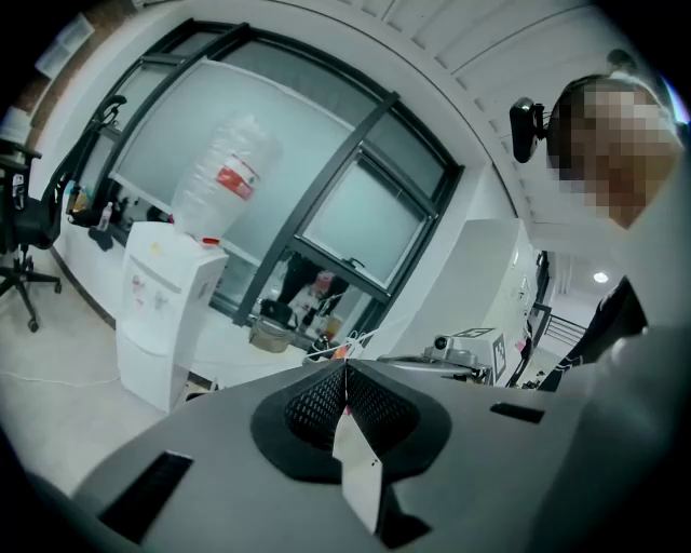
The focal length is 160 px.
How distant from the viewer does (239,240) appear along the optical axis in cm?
94.5

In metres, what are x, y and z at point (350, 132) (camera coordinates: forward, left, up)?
(0.976, -0.041, 1.078)

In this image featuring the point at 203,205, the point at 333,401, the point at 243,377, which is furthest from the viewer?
the point at 243,377

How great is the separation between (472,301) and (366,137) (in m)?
1.350

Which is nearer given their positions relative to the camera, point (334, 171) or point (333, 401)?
point (333, 401)

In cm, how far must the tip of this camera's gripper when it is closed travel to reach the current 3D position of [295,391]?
5.7

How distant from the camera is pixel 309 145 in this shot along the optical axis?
0.921m

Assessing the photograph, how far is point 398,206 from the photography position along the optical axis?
1.211m

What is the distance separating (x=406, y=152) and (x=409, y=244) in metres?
0.823

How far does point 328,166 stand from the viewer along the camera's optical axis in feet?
3.011

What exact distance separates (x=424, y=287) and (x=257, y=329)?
3.648 feet

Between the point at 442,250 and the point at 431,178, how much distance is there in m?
0.764

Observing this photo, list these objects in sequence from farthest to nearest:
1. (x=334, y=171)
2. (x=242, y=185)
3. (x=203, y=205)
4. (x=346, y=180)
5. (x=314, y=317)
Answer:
(x=314, y=317) > (x=346, y=180) > (x=334, y=171) > (x=242, y=185) > (x=203, y=205)

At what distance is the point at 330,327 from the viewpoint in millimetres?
1412

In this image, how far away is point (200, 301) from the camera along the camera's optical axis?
0.511 metres

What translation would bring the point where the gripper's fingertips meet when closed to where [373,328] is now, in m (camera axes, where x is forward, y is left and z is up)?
(1.134, -0.214, -0.358)

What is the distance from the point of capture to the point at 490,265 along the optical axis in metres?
0.720

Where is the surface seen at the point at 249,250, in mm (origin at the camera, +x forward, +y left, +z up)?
(980, 626, 179)

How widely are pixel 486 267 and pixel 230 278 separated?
1.633m

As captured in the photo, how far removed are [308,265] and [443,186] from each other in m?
1.476

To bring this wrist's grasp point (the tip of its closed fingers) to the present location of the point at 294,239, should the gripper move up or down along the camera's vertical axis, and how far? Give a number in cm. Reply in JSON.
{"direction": "up", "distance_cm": 29.0}

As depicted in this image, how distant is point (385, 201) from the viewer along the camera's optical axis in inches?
46.02

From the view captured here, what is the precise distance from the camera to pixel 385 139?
3.583 feet

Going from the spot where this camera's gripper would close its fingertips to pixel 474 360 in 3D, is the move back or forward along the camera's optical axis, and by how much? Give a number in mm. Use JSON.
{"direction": "forward", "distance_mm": 34}

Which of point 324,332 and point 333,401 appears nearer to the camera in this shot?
point 333,401

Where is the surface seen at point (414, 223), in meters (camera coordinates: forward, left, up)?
(1.282, -0.586, 0.459)

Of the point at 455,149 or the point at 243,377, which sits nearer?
the point at 243,377
